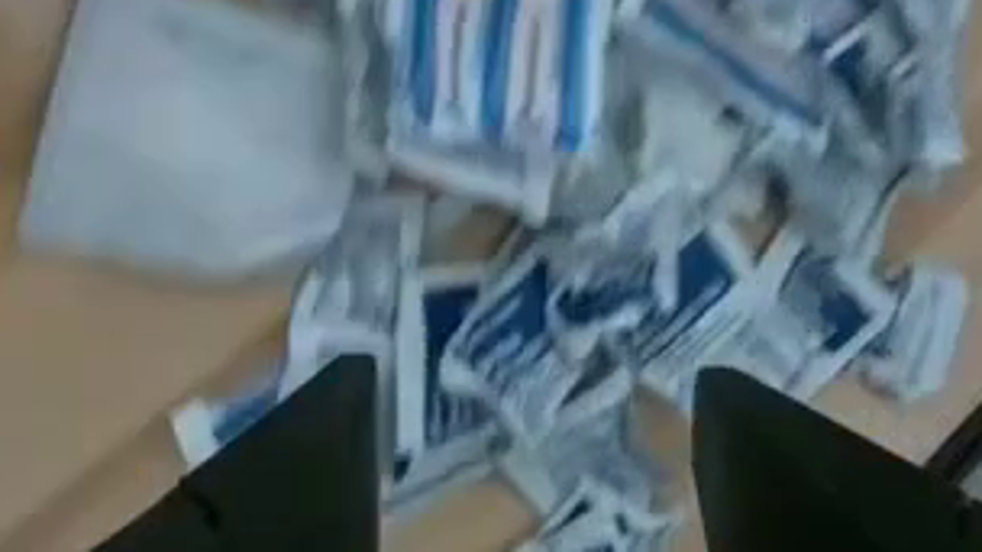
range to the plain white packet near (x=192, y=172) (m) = 0.216
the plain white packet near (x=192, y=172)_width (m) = 0.063
